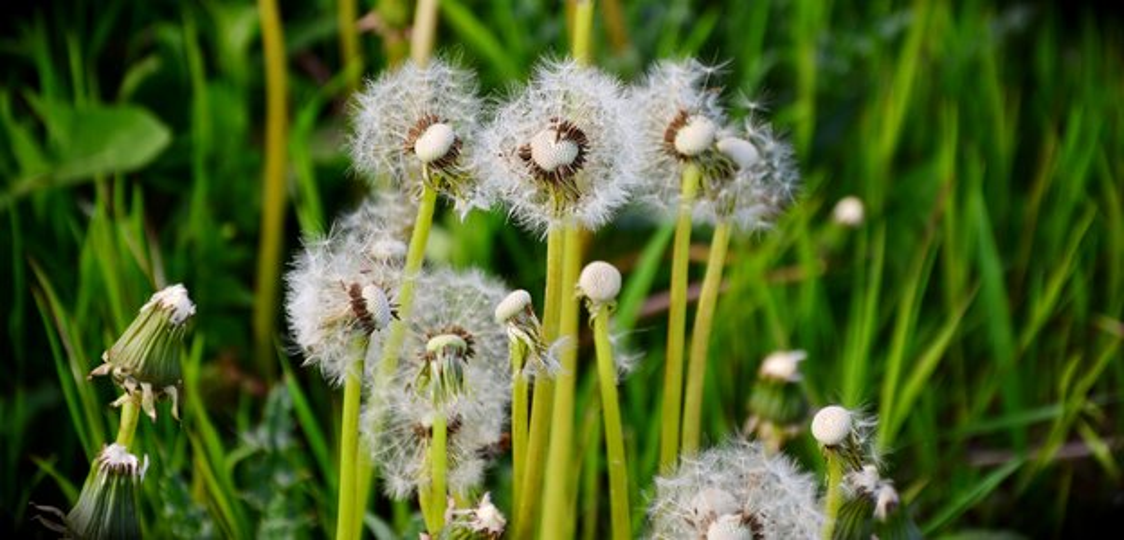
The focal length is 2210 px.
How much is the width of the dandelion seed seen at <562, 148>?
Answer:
4.3 centimetres
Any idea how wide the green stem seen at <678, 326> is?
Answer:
0.4 centimetres
